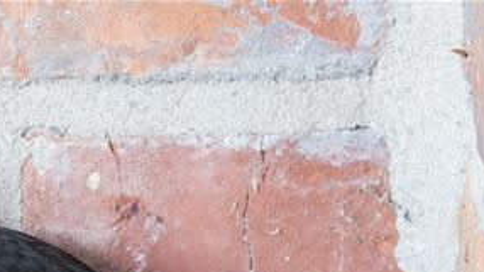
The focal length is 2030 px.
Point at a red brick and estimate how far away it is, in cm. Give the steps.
Pixel: (229, 227)
Endpoints: (26, 190), (395, 261)
Size in pixels = √((395 − 26)² + (261 − 190)²) = 376 px
Real size ≈ 10.1 cm
Depth = focal length × real size / size in pixels = 2030 × 10.1 / 376 = 54.5 cm
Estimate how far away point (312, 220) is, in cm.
54.4
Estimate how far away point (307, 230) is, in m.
0.545
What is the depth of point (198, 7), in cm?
52.7
